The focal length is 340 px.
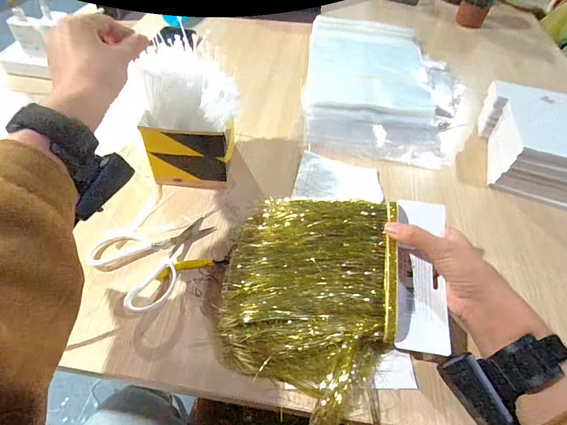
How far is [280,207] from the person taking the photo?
0.410 meters

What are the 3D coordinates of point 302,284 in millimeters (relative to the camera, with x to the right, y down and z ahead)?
(20, 74, 355)

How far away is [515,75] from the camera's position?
84.8cm

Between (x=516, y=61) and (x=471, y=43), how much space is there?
0.516 ft

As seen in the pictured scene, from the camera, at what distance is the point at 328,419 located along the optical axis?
317 mm

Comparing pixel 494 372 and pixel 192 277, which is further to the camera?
pixel 192 277

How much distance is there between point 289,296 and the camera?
34.9 cm

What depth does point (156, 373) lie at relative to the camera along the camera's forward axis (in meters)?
0.333

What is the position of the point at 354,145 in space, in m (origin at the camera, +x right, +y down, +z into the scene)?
(0.118, -0.111, 0.570)

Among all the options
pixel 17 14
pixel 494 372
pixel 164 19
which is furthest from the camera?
pixel 164 19

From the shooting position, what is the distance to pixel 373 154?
0.560 m

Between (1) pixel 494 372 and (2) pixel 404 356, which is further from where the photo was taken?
(2) pixel 404 356

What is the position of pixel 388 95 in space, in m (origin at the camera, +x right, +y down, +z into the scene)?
(0.207, -0.231, 0.679)

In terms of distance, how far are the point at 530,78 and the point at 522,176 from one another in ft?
1.131

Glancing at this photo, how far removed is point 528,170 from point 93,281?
69.6cm

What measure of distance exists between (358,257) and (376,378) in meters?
0.121

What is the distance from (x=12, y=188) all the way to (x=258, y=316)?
0.221 meters

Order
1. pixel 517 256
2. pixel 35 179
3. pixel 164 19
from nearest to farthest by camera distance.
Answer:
pixel 35 179
pixel 517 256
pixel 164 19

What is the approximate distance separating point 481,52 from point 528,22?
0.728 feet

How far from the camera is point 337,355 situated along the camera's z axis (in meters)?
0.334

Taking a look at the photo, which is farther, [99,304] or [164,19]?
[164,19]

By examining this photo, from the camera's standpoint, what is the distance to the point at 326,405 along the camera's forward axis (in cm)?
31.9

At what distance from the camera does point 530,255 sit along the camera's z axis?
470mm
